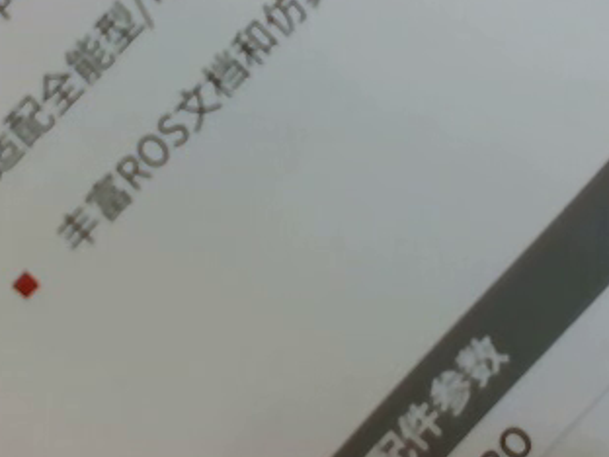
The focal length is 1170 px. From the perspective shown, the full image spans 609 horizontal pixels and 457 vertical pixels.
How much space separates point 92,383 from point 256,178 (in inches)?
1.08

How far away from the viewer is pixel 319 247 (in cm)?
12.5

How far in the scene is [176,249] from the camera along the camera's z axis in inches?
4.77

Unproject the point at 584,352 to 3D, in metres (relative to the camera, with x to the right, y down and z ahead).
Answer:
(0.030, 0.013, 0.131)

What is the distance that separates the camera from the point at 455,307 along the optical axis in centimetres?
12.9

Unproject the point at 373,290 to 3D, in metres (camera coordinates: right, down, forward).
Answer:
(0.007, 0.007, 0.127)

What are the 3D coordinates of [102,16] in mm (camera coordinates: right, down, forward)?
(-21, -22, 121)

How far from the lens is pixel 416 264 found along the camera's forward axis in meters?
0.128

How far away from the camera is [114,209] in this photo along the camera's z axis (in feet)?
0.394

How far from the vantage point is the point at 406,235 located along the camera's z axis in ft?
0.421

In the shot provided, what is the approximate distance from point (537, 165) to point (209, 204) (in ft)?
0.121

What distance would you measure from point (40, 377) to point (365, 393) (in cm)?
3.4

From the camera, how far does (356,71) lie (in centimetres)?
12.9

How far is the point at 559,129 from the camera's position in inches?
5.29

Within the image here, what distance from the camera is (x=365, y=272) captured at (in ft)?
0.416

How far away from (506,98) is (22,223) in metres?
0.055

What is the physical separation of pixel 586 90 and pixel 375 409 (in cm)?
4.3

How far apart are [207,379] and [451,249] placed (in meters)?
0.030
